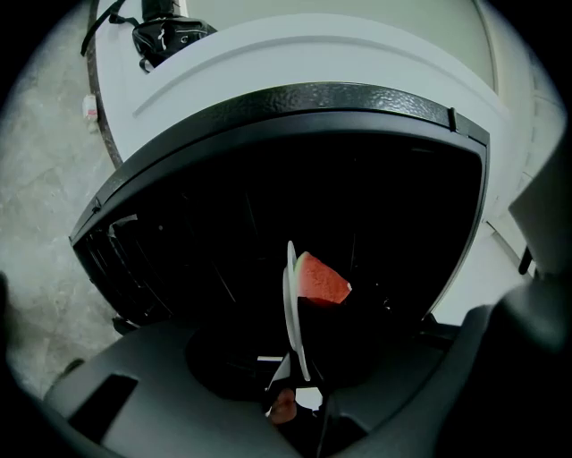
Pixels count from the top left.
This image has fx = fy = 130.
<question>camera to the spot at pixel (321, 106) distance pls</question>
<answer>Close to 6 cm.</answer>
<question>Looking at this photo, what's the depth of the spot at pixel (355, 131)?</question>
<answer>Its depth is about 8 cm.</answer>
<question>Compute the norm of the vector from the spot at pixel (355, 131) to the spot at pixel (321, 106).</question>
<answer>Roughly 3 cm in a straight line.</answer>
